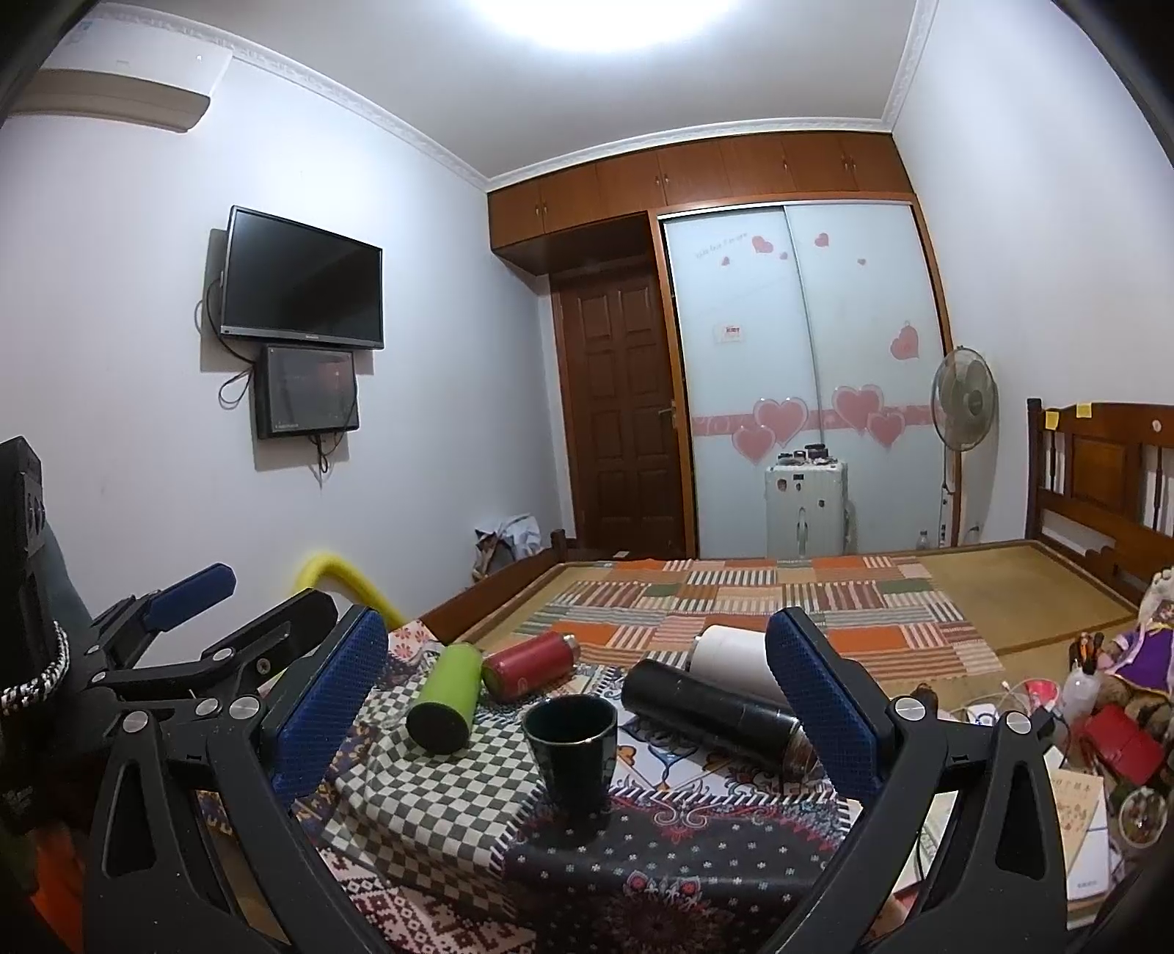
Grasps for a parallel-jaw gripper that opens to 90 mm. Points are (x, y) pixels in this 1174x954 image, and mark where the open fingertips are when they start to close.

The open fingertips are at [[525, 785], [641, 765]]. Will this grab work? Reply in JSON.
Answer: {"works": false, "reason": "slips"}

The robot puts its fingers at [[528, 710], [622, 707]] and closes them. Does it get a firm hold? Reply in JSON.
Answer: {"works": false, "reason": "misses"}

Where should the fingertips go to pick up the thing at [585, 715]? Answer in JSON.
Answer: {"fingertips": [[516, 751], [629, 739]]}

